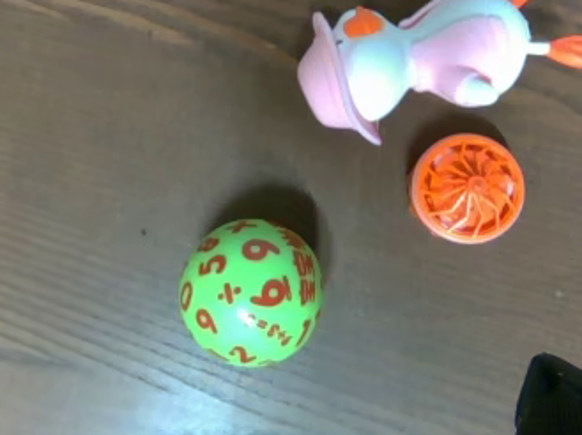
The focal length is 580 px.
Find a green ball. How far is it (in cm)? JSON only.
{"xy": [252, 287], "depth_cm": 23.5}
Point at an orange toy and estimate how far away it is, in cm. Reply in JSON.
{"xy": [467, 179], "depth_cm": 26.9}
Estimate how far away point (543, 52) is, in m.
0.257
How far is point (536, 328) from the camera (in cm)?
28.8
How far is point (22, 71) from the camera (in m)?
0.320
